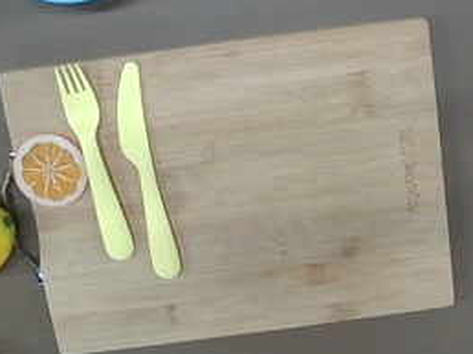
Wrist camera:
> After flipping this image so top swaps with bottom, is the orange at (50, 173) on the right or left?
left
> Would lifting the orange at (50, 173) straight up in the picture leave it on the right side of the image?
no
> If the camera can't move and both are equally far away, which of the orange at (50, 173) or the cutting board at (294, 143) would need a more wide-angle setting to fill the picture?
the cutting board
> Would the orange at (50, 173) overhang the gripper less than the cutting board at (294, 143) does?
yes
